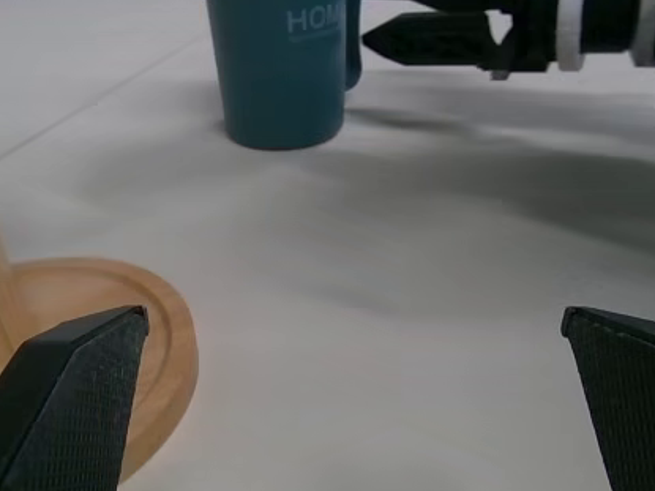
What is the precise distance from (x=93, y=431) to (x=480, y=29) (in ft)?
1.07

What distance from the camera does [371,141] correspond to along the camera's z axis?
381 mm

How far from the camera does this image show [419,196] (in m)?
0.32

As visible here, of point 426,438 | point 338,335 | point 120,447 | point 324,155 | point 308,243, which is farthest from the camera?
point 324,155

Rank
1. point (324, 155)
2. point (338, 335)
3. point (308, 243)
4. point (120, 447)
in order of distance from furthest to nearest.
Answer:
point (324, 155), point (308, 243), point (338, 335), point (120, 447)

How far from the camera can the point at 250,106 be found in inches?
14.07

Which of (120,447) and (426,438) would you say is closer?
(120,447)

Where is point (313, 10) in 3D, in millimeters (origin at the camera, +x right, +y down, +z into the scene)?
(-8, -121, 329)

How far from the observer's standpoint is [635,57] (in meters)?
0.33

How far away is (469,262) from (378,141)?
0.433ft

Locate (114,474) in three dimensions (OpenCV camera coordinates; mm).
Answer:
(-30, 33, 86)

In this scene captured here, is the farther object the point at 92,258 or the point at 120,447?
the point at 92,258

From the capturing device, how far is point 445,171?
0.34m

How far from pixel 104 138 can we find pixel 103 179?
0.06 meters

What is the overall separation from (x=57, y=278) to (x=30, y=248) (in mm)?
54

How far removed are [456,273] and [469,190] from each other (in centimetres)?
7.3

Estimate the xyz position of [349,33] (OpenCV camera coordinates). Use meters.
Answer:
(0.013, -0.128, 0.385)

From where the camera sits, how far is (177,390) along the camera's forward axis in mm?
198

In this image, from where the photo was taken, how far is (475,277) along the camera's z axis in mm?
266

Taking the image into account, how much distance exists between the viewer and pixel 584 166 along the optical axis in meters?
0.34

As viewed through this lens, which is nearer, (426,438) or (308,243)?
(426,438)

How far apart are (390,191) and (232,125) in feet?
0.36

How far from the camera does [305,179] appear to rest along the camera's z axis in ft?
1.12
